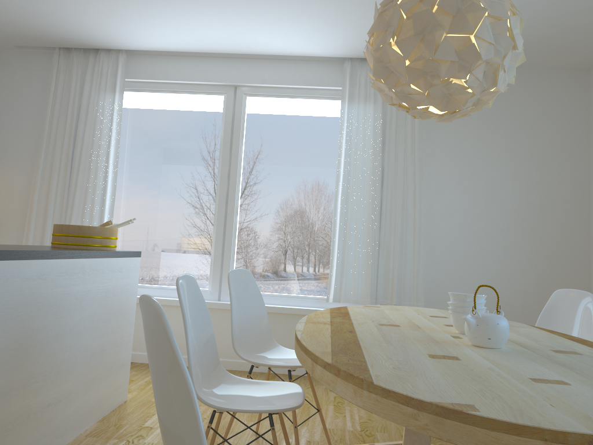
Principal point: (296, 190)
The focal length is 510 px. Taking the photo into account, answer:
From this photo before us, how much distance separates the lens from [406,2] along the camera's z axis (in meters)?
1.96

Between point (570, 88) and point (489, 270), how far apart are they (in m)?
1.71

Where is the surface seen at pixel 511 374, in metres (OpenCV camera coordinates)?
(0.57, 0.49, 1.36)

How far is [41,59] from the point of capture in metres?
4.72

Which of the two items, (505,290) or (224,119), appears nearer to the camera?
(505,290)

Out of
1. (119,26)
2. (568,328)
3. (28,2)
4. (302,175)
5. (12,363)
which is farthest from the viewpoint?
(302,175)

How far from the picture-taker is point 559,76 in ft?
14.5

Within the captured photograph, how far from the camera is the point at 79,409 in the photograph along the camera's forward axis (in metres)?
2.64

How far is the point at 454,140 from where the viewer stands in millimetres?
4398

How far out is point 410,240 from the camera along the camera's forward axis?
13.9 ft

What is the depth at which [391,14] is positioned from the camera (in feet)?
6.51

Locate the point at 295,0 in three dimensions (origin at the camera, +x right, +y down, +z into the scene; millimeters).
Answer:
(-10, -1289, 3493)

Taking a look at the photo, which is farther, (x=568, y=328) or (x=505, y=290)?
(x=505, y=290)

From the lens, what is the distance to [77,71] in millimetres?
4620

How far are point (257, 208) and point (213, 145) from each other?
2.30 ft

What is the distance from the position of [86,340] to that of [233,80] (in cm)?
265

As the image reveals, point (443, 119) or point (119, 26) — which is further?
point (119, 26)

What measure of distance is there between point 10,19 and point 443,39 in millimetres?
3691

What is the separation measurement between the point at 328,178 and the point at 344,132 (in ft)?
1.40

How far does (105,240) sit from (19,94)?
2.42 m

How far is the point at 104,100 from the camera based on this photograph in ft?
14.9

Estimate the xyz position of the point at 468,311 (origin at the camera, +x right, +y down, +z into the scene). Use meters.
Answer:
(0.68, 0.48, 2.02)

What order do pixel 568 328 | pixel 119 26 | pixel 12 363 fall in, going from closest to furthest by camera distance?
pixel 12 363 → pixel 568 328 → pixel 119 26
